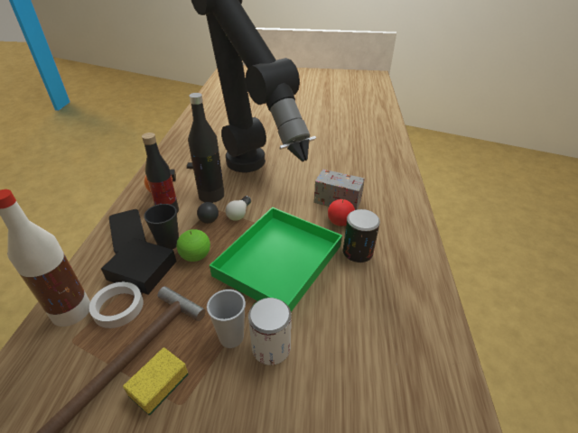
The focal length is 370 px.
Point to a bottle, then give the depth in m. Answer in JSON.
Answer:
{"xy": [42, 265], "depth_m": 0.643}

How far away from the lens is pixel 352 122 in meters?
1.468

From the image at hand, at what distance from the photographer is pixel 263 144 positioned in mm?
1179

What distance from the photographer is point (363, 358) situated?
69.3 centimetres

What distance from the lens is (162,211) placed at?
2.960ft

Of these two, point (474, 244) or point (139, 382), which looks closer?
point (139, 382)

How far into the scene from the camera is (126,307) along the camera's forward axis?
780 millimetres

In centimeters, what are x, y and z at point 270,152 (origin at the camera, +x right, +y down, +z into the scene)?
(-6.4, -22.4, 128.4)

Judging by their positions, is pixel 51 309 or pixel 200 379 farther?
pixel 51 309

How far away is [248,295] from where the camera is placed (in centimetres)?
80.0

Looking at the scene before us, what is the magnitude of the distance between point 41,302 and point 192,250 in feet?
0.981

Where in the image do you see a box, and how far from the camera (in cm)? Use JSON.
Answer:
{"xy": [338, 188], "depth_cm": 99.7}

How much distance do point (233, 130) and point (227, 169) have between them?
143mm

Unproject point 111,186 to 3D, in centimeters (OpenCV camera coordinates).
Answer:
(-119.1, -20.3, 247.9)

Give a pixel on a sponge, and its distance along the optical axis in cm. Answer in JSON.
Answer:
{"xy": [155, 381], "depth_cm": 61.9}

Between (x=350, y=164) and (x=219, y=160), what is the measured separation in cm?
45.2

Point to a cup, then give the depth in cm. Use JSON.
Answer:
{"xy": [226, 309], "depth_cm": 71.0}

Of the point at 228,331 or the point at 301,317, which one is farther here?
the point at 301,317

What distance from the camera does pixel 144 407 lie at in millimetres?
594

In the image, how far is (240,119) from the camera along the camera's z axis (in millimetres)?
1104

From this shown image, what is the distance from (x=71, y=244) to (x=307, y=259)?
170.8 centimetres
